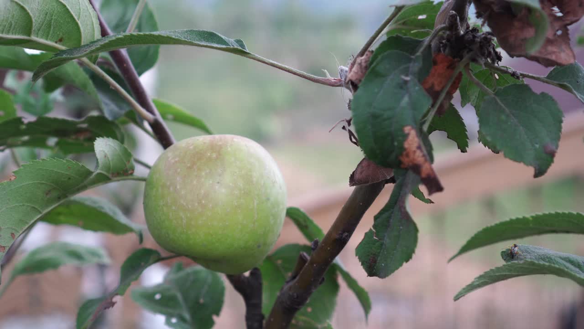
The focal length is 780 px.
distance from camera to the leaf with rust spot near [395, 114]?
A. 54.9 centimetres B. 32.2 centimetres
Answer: B
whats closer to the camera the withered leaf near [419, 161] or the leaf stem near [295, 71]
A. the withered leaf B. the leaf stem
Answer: A
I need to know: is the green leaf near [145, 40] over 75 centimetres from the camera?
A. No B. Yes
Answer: A
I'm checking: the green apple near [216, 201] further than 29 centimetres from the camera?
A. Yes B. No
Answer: A
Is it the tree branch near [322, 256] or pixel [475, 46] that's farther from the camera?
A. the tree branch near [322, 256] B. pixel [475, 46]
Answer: A
